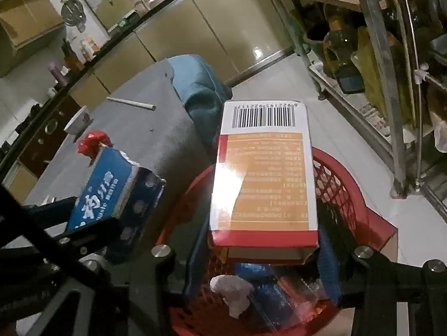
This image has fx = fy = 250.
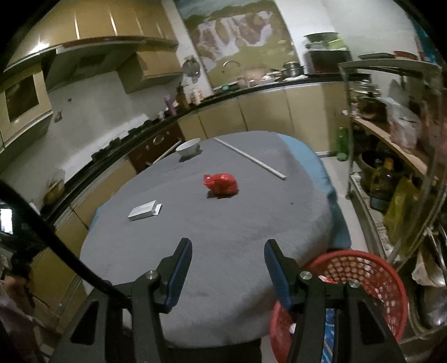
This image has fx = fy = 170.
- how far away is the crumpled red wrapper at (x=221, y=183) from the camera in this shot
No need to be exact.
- 15 inches
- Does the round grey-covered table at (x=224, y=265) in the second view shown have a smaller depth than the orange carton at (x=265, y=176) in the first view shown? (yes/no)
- no
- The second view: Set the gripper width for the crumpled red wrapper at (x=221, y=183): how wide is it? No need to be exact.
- 3 inches
